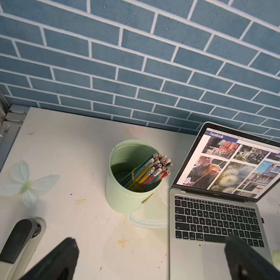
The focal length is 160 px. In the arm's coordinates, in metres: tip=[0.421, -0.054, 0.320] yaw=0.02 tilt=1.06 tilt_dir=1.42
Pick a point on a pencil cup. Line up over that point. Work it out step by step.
Pencil cup: at (126, 193)
Going straight down, the gripper lands at: (109, 251)
Gap right in the picture ≈ 0.007 m
Gap up in the picture ≈ 0.078 m
Picture right, in the arm's axes = (cos(yaw), sin(yaw)) = (cos(0.02), sin(0.02)) = (1.000, 0.020)
Picture up, in the arm's axes = (-sin(yaw), cos(yaw)) = (-0.020, 1.000)
Move = gap right * picture right + gap up * picture up = 0.007 * (1.000, 0.020) + 0.078 * (-0.020, 1.000) = (0.005, 0.078) m
Goal = tip + move = (0.421, -0.054) + (0.005, 0.078) = (0.426, 0.024) m
Length of the move = sqrt(0.005^2 + 0.078^2) = 0.078 m
Lined up before the move (within 0.02 m)? 0.078 >= 0.02, so no
